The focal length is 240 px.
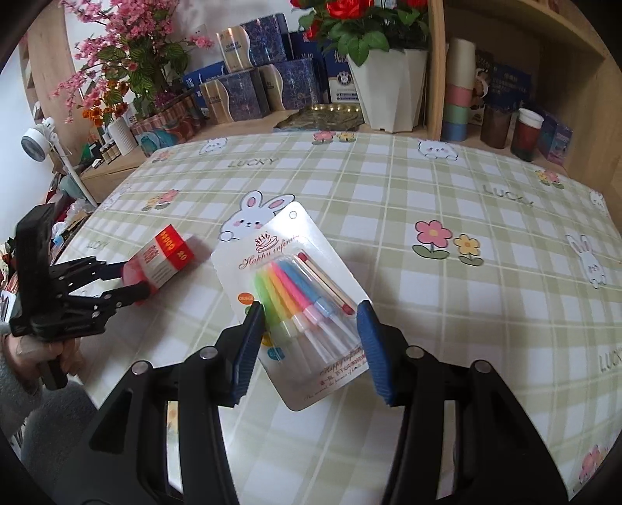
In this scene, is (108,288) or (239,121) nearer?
(108,288)

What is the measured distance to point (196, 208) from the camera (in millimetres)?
319

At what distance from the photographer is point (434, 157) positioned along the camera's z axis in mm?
322

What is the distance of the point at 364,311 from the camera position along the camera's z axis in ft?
0.356

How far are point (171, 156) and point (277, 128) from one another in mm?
285

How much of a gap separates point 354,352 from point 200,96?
0.937 metres

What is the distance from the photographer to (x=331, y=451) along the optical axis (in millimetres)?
117

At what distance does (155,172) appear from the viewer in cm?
46.5

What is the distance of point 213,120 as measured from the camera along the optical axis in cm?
70.6

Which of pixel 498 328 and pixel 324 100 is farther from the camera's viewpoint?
pixel 324 100

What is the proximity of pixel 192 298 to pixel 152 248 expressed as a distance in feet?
0.250

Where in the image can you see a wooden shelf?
(562,76)

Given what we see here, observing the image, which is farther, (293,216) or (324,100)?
(324,100)

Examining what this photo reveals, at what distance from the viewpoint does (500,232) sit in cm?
21.1

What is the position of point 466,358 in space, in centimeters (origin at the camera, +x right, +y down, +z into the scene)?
(11.9, 8.4, 14.2)

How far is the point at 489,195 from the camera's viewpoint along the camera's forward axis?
9.98 inches

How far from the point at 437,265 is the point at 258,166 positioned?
11.82 inches

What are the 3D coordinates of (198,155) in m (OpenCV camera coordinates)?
(-0.250, -0.206, 0.459)
